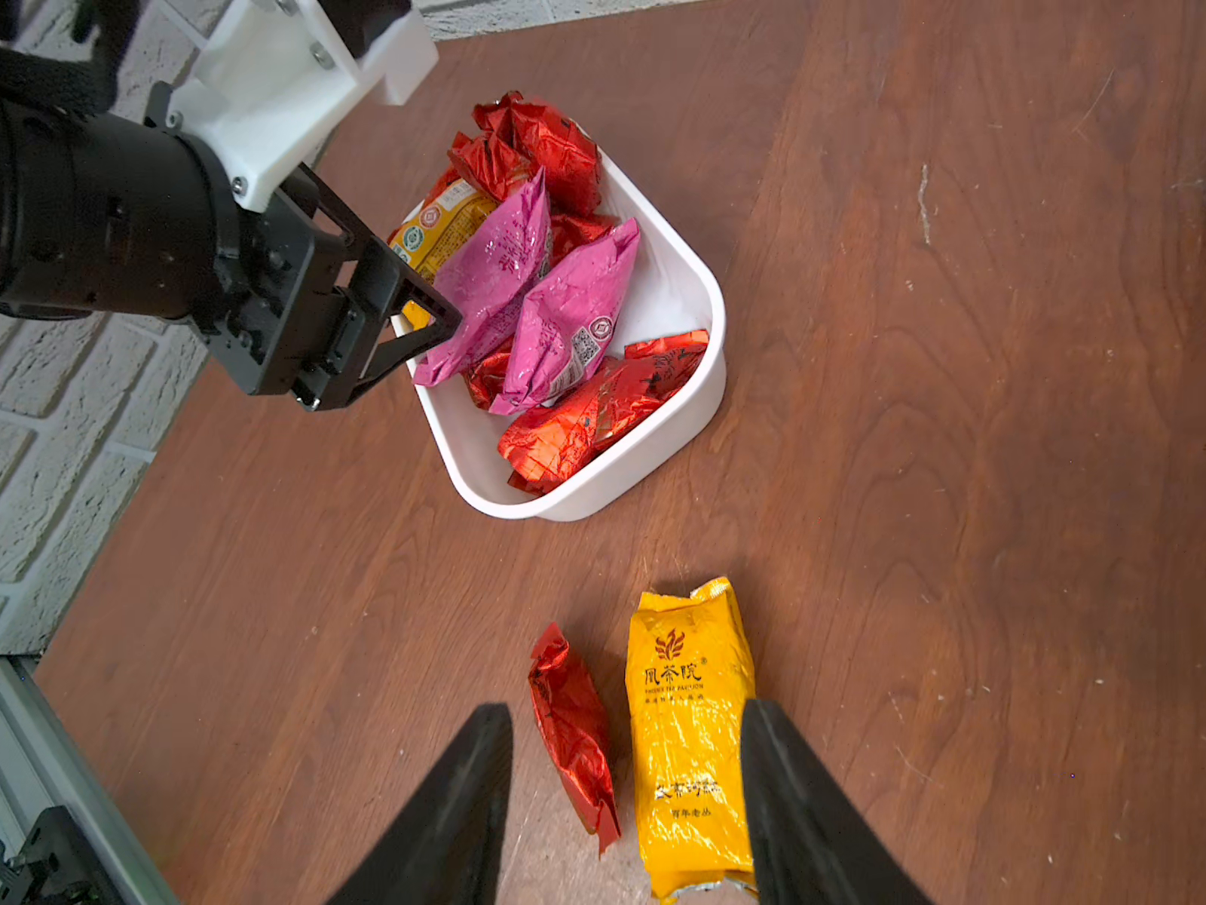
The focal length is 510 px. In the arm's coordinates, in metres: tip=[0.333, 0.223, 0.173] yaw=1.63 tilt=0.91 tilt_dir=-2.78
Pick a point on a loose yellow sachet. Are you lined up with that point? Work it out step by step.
Loose yellow sachet: pixel (686, 727)
Spot straight below the gripper: (758, 699)
Error right in the image ≈ -0.026 m
Error up in the image ≈ -0.010 m
Image right, in the arm's axes = (cos(yaw), sin(yaw)) = (cos(1.63), sin(1.63)) = (-0.059, 0.998)
Image up, in the arm's axes = (-sin(yaw), cos(yaw)) = (-0.998, -0.059)
Move = error right × image right + error up × image up = -0.026 × (-0.059, 0.998) + (-0.010) × (-0.998, -0.059) = (0.012, -0.025) m
New position = tip + move = (0.333, 0.223) + (0.012, -0.025) = (0.345, 0.198) m
Length of the move = √(0.012² + (-0.025)²) = 0.028 m
Lined up (within 0.02 m)? 0.028 ≥ 0.02, so no
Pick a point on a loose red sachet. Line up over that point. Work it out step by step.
Loose red sachet: pixel (575, 737)
Spot straight below the gripper: (758, 699)
Error right in the image ≈ -0.071 m
Error up in the image ≈ -0.014 m
Image right, in the arm's axes = (cos(yaw), sin(yaw)) = (cos(1.63), sin(1.63)) = (-0.059, 0.998)
Image up, in the arm's axes = (-sin(yaw), cos(yaw)) = (-0.998, -0.059)
Move = error right × image right + error up × image up = -0.071 × (-0.059, 0.998) + (-0.014) × (-0.998, -0.059) = (0.018, -0.070) m
New position = tip + move = (0.333, 0.223) + (0.018, -0.070) = (0.351, 0.153) m
Length of the move = √(0.018² + (-0.070)²) = 0.072 m
Lined up before moving (within 0.02 m)? 0.072 ≥ 0.02, so no
